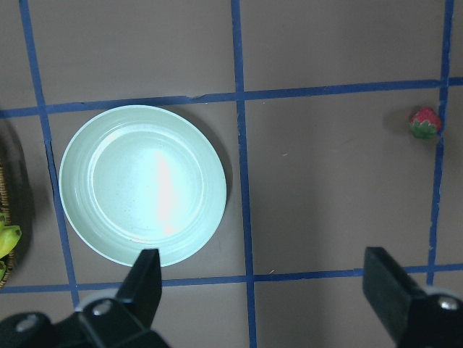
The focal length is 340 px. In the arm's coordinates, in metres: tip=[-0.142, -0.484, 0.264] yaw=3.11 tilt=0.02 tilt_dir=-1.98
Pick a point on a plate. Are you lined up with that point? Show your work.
Plate: pixel (142, 177)
Where the gripper would land: (250, 163)
Offset right in the picture ≈ -0.134 m
Offset up in the picture ≈ -0.013 m
Picture right, in the arm's axes = (cos(yaw), sin(yaw)) = (cos(3.11), sin(3.11)) = (-1.000, 0.032)
Picture up, in the arm's axes = (-sin(yaw), cos(yaw)) = (-0.032, -1.000)
Move = offset right * picture right + offset up * picture up = -0.134 * (-1.000, 0.032) + (-0.013) * (-0.032, -1.000) = (0.134, 0.009) m
Goal = tip + move = (-0.142, -0.484) + (0.134, 0.009) = (-0.008, -0.475) m
Distance to move = sqrt(0.134^2 + 0.009^2) = 0.134 m
Lined up (within 0.02 m)? 0.134 >= 0.02, so no
